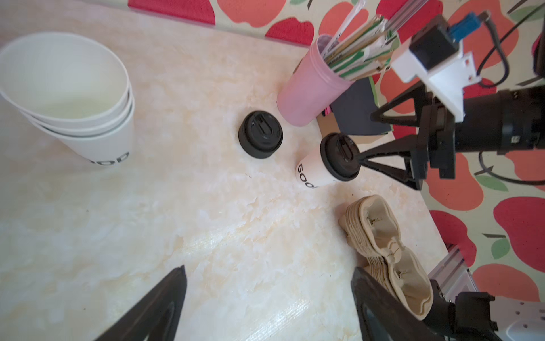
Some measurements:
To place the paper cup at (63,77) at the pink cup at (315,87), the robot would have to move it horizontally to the right in the image.
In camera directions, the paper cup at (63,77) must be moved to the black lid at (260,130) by 199 mm to the right, 22 mm down and 173 mm forward.
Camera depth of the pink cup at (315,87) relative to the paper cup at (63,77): farther.
